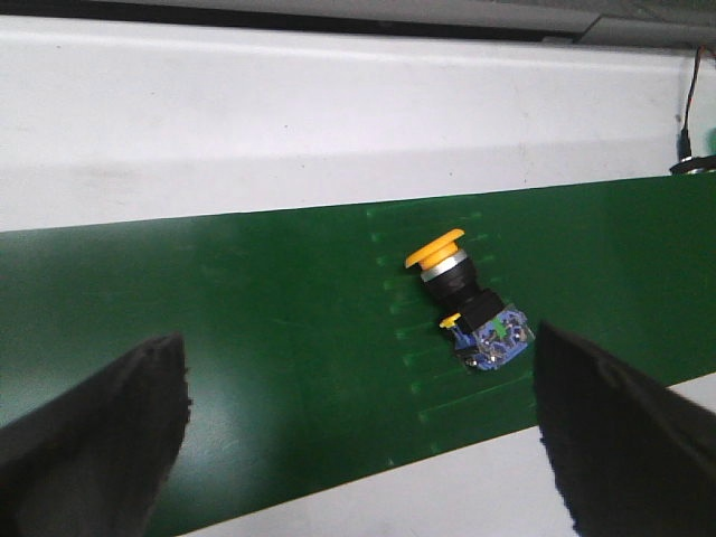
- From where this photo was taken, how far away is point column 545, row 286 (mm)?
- 349 millimeters
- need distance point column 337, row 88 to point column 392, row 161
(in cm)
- 7.5 centimeters
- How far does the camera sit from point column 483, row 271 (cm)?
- 33.9 centimeters
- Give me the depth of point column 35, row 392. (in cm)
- 24.3 centimeters
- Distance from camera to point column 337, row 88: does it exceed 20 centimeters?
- yes
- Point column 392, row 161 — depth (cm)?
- 43.3 centimeters
